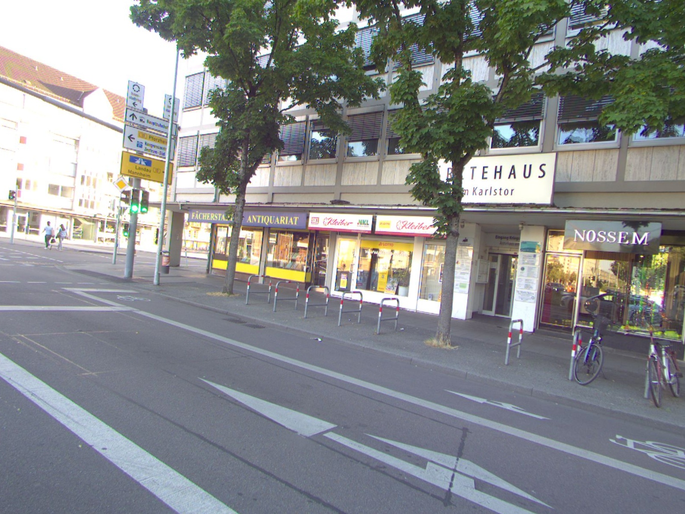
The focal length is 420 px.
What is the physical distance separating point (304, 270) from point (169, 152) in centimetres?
842

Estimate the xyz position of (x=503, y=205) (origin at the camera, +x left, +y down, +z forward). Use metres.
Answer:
(-4.14, -1.27, 10.99)

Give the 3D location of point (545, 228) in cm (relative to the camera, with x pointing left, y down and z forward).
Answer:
(-571, -77, 1203)

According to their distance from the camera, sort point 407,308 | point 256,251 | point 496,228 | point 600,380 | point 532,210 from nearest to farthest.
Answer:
point 600,380 → point 532,210 → point 496,228 → point 407,308 → point 256,251

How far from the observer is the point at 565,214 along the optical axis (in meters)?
10.1

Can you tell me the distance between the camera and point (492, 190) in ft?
36.7

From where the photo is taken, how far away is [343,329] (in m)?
9.63

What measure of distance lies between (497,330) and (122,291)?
35.3 ft

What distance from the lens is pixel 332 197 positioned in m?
16.5

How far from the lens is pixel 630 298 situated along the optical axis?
11.6m

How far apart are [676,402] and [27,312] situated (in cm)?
1086

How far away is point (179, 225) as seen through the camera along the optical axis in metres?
22.6

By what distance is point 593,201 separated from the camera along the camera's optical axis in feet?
37.6

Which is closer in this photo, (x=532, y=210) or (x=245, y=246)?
(x=532, y=210)

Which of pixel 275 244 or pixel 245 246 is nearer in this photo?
pixel 275 244

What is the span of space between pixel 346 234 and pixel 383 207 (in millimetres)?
4041

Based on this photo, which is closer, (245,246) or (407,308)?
(407,308)

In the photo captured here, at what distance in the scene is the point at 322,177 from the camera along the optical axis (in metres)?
16.7

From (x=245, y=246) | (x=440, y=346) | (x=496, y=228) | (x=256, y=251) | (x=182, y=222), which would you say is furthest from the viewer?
(x=182, y=222)

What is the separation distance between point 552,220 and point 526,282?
6.78 ft

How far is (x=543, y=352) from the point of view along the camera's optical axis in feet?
30.9

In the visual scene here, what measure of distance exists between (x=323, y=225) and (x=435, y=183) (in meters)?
6.25

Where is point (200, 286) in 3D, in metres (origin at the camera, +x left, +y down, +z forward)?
(5.19, 1.03, 15.33)
